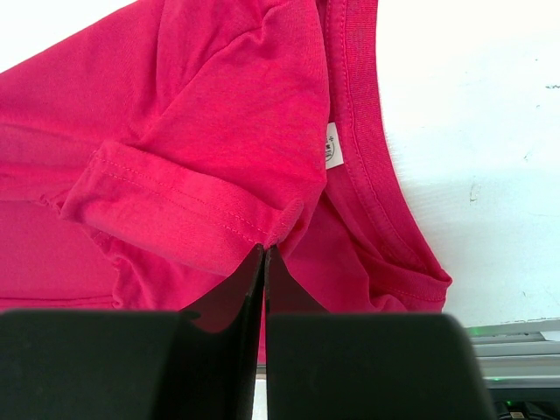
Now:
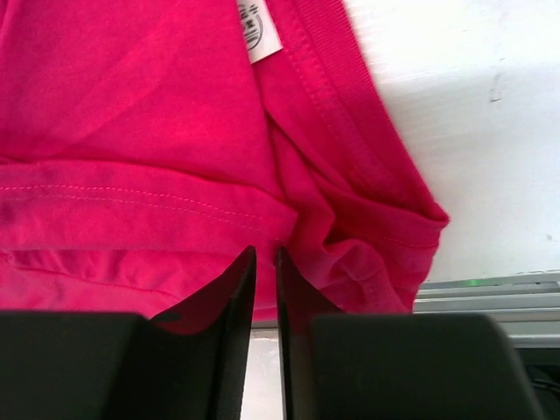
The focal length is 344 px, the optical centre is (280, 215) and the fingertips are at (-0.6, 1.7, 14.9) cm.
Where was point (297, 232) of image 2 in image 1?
[346, 286]
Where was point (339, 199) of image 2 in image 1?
[375, 265]
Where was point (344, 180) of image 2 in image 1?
[378, 252]
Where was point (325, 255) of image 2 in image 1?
[371, 307]
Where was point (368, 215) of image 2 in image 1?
[395, 275]
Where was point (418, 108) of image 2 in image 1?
[426, 202]
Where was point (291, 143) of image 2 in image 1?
[346, 228]
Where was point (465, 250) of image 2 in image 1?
[465, 304]
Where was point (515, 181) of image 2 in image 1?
[494, 253]
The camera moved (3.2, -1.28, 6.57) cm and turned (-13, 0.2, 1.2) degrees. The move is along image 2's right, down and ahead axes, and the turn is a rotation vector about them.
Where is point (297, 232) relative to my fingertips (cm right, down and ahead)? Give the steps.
In image 1: (346, 286)
Lens distortion: small
Corrected for the turn = (346, 286) rotated by (13, -0.2, -1.2) degrees = (344, 206)
Parallax in x = 344 − 297 = 47 px
Pixels from centre = 344 − 280 = 64 px
Depth = (focal length × move right − pixels from centre × move ahead) / parallax = (344 × 3.2 − 64 × 6.57) / 47 = (1100.8 − 420.48) / 47 = 680.32 / 47 = 14.5 cm
Right of the camera = (x − centre x) × depth / focal length = (297 − 280) × 14.5 / 344 = 0.7 cm
Down from the camera = (y − centre y) × depth / focal length = (232 − 215) × 14.5 / 344 = 0.7 cm
From the fingertips = (right, down, depth) − fingertips = (0.7, 0.7, 14.5) − (-0.6, 1.7, 14.9) = (1.3, -1.0, -0.4) cm
Between the fingers? yes
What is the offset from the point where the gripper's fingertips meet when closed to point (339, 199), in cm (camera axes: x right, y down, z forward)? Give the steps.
In image 1: (375, 265)
Lens distortion: small
Corrected for the turn = (375, 265) rotated by (13, -0.2, -1.2) degrees = (373, 185)
Parallax in x = 373 − 339 = 34 px
Pixels from centre = 373 − 280 = 93 px
Depth = (focal length × move right − pixels from centre × move ahead) / parallax = (344 × 3.2 − 93 × 6.57) / 34 = (1100.8 − 611.01) / 34 = 489.79 / 34 = 14.4 cm
Right of the camera = (x − centre x) × depth / focal length = (339 − 280) × 14.4 / 344 = 2.5 cm
Down from the camera = (y − centre y) × depth / focal length = (199 − 215) × 14.4 / 344 = -0.7 cm
From the fingertips = (right, down, depth) − fingertips = (2.5, -0.7, 14.4) − (-0.6, 1.7, 14.9) = (3.1, -2.4, -0.5) cm
Between the fingers? no
